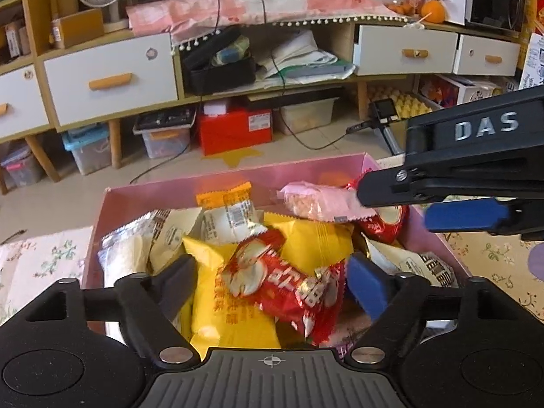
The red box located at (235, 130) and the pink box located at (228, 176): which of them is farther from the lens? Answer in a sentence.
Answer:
It's the red box.
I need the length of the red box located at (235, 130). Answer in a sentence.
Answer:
It measures roughly 22.9 cm.
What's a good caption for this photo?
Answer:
Gripper over a bin of snack packets
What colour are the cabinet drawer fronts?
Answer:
White
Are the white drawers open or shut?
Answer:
The white drawers are shut.
